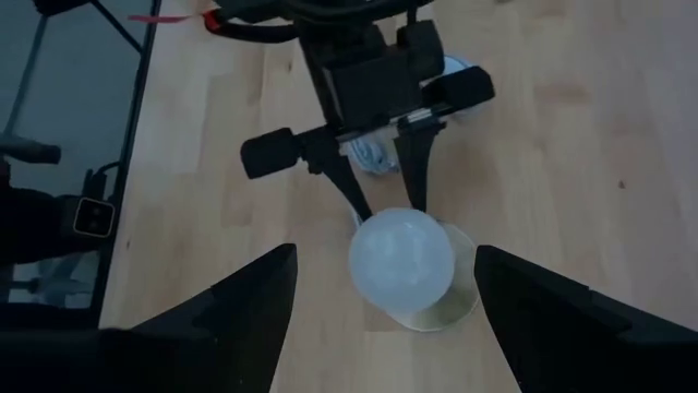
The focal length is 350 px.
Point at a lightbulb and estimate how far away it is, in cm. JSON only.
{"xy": [400, 251], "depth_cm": 19.4}
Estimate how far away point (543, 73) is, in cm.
34.4
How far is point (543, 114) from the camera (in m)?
0.332
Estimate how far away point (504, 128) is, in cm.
34.0
